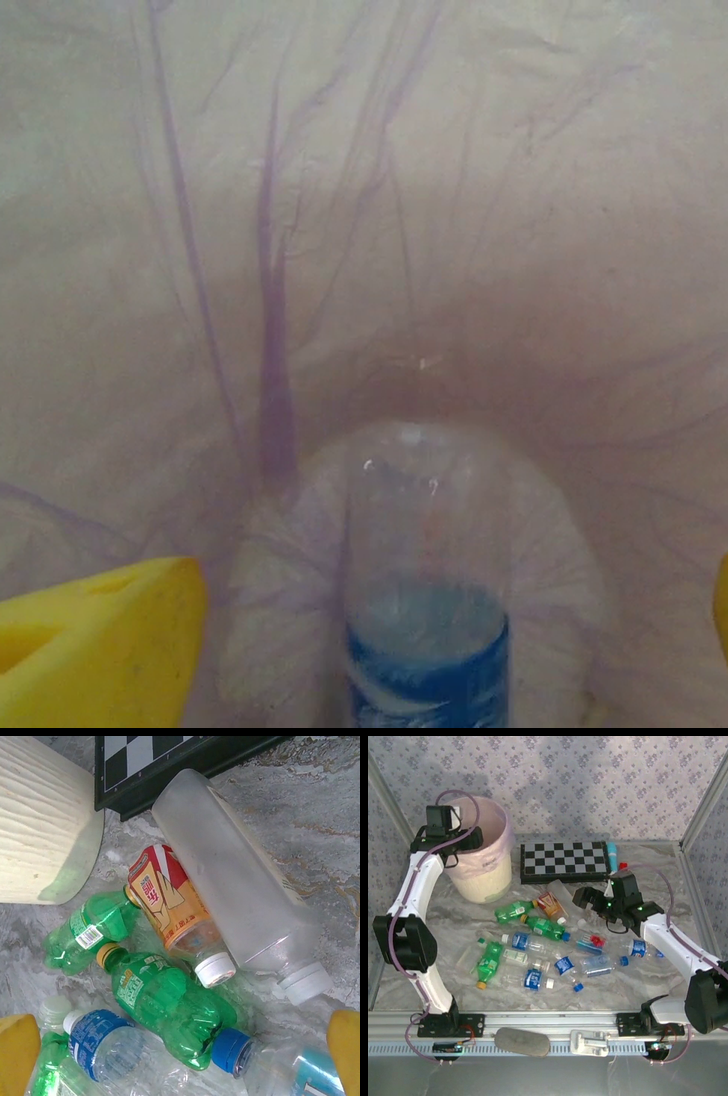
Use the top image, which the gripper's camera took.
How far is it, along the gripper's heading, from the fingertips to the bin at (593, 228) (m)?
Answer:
0.143m.
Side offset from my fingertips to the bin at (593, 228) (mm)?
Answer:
Right: 48mm.
